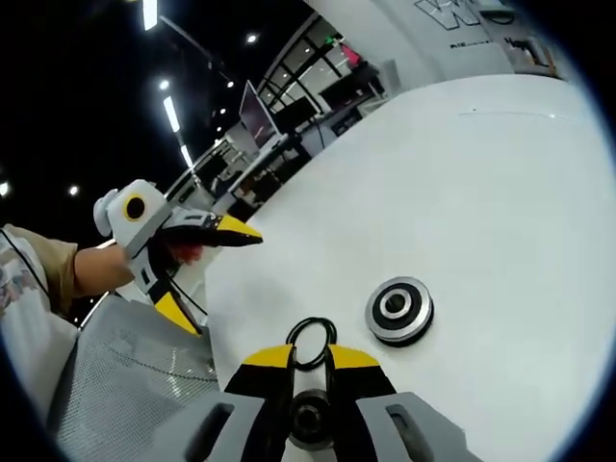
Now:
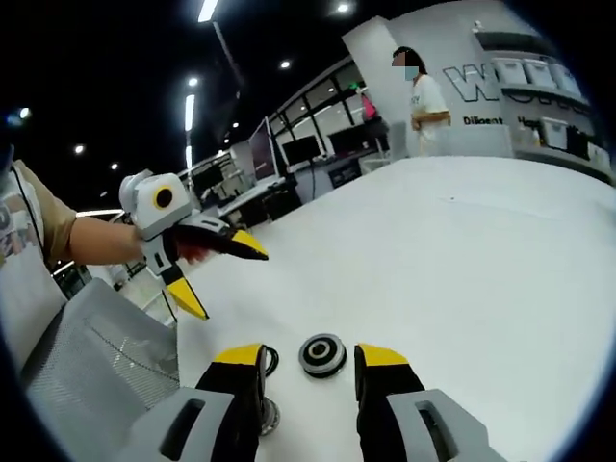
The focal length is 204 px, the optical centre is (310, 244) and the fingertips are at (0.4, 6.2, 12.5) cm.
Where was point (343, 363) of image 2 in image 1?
[432, 319]
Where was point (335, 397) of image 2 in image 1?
[426, 369]
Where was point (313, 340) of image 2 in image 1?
[383, 290]
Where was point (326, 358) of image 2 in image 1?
[409, 315]
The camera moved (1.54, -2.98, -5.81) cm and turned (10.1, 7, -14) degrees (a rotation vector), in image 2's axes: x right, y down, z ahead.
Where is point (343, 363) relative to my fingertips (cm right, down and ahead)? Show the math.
Match in image 1: (432, 319)
Lens distortion: too large to triangulate
Estimated depth ≈ 15.9 cm
Right of the camera ≈ 3.0 cm
Down from the camera ≈ 10.8 cm
Offset = (right, down, depth) - fingertips = (3.0, 10.8, 15.9) - (0.4, 6.2, 12.5) = (2.6, 4.6, 3.4) cm
Is that point where the fingertips would close? no
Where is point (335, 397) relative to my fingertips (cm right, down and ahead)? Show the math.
Match in image 1: (426, 369)
Lens distortion: too large to triangulate
Estimated depth ≈ 13.4 cm
Right of the camera ≈ 2.1 cm
Down from the camera ≈ 12.7 cm
Offset = (right, down, depth) - fingertips = (2.1, 12.7, 13.4) - (0.4, 6.2, 12.5) = (1.7, 6.5, 0.9) cm
Is that point where the fingertips would close? no
